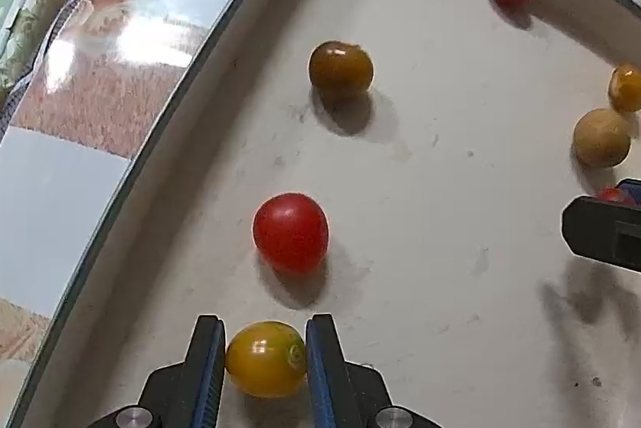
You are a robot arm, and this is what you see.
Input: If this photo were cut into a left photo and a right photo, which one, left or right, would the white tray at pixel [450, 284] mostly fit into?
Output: right
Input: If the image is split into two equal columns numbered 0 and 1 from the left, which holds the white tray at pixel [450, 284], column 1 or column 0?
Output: column 1
